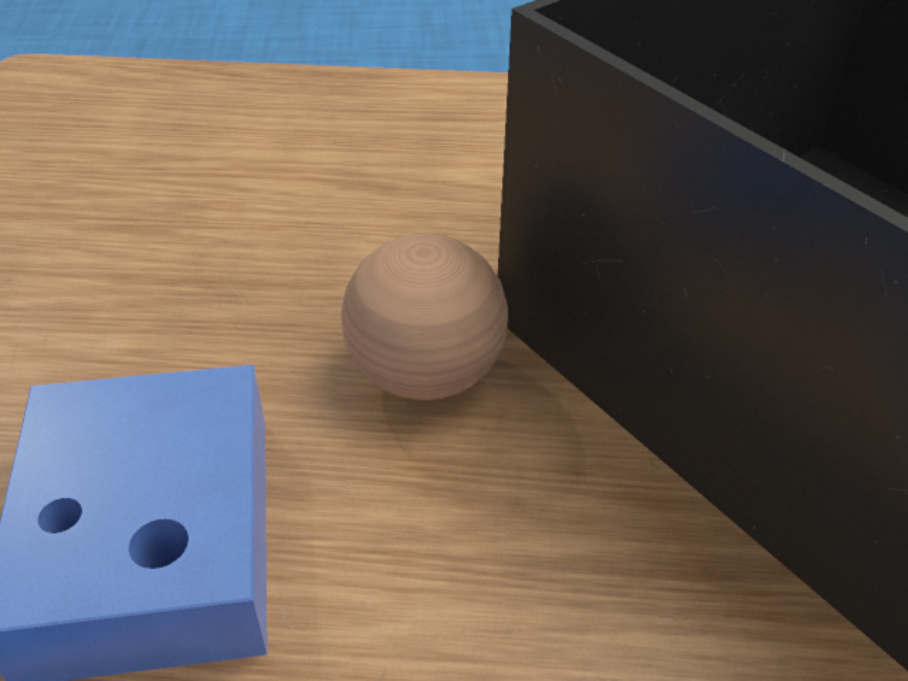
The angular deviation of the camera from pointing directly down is 46°.
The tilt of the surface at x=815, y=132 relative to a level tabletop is 89°.
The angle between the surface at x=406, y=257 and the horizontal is 10°.
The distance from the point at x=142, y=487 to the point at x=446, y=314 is 0.09 metres.
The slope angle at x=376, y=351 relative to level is 77°.
